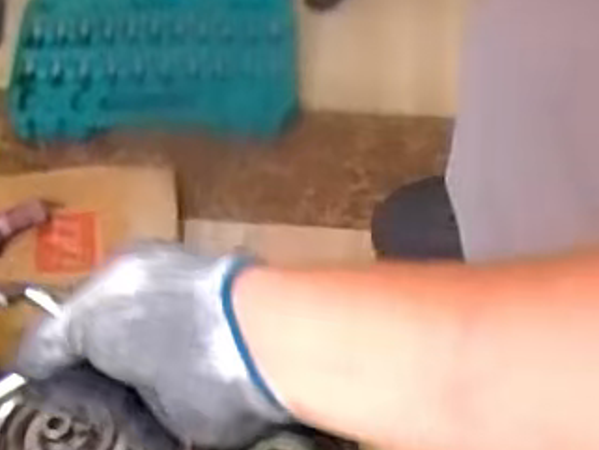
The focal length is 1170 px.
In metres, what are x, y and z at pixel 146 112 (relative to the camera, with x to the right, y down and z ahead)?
(-0.135, -0.098, 1.066)

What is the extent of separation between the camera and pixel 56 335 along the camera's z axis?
1.690 ft

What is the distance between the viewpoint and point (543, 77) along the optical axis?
47.4 cm

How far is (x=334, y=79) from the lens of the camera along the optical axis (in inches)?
44.77

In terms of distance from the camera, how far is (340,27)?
1184mm

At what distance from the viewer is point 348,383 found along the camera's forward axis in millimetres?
451

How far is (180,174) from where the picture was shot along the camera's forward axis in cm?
103.0

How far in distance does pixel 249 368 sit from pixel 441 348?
84 millimetres

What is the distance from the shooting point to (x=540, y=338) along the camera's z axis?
0.41 meters

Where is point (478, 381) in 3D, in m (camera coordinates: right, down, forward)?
(0.065, 0.056, 0.417)

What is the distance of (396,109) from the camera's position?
3.740 ft

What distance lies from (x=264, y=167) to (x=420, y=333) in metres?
0.63

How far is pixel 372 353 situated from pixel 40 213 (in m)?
0.57

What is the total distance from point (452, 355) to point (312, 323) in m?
0.06

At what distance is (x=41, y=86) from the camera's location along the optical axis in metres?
1.08

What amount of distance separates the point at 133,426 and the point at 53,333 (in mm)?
56

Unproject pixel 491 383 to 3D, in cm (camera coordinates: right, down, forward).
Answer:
(6.9, 5.7, 41.3)
